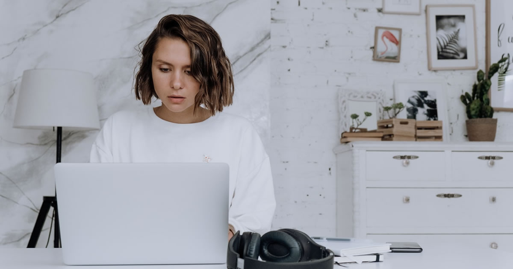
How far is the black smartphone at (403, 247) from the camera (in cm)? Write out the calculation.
Edges: (389, 247), (422, 247)
Real size parallel to the image plane ≈ 8.1 cm
Size in pixels = 422 - 389 = 33 px
Focal length ≈ 450 px
Distance = focal length * real size / size in pixels = 450 * 8.1 / 33 = 110.5 cm
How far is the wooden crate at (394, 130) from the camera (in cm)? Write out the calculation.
Edges: (377, 129), (416, 130)
Real size parallel to the image plane ≈ 22.6 cm
Size in pixels = sqrt((416 - 377)^2 + (130 - 129)^2) = 39 px
Distance = focal length * real size / size in pixels = 450 * 22.6 / 39 = 260.8 cm
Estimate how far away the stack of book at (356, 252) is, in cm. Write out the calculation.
Edges: (313, 240), (391, 244)
Real size parallel to the image plane ≈ 17.2 cm
Size in pixels = sqrt((391 - 313)^2 + (244 - 240)^2) = 78 px
Distance = focal length * real size / size in pixels = 450 * 17.2 / 78 = 99.2 cm
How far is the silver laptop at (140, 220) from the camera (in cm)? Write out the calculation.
Edges: (58, 213), (228, 213)
Real size parallel to the image plane ≈ 32.6 cm
Size in pixels = 228 - 58 = 170 px
Distance = focal length * real size / size in pixels = 450 * 32.6 / 170 = 86.3 cm
